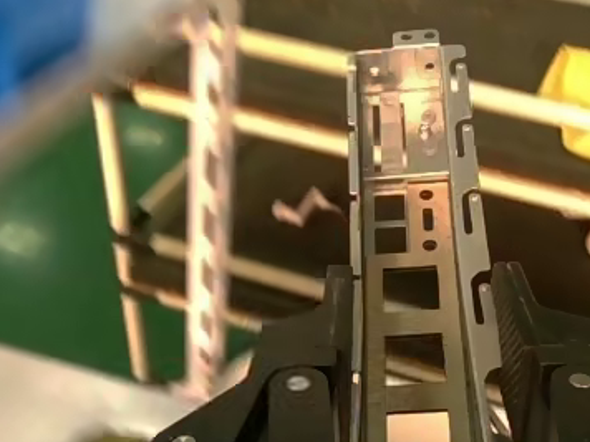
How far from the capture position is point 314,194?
58.28 inches

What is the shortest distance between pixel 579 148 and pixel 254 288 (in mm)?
616

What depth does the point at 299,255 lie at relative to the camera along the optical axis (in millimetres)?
1341

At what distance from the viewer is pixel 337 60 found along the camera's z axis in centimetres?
102.5

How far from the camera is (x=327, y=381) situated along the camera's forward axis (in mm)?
123

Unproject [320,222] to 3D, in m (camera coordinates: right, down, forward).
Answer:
(0.054, 0.005, 1.413)

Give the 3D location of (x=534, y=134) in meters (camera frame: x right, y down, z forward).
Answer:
(0.324, -0.116, 0.955)

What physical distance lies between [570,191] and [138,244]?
0.736 metres

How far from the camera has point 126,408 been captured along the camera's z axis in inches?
24.19

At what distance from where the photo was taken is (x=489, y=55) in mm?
1134

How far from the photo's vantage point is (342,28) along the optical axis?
1.174m

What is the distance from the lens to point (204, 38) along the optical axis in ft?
1.543

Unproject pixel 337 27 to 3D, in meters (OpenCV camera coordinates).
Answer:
(0.071, -0.305, 1.172)

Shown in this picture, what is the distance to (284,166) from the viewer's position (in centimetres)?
155.5
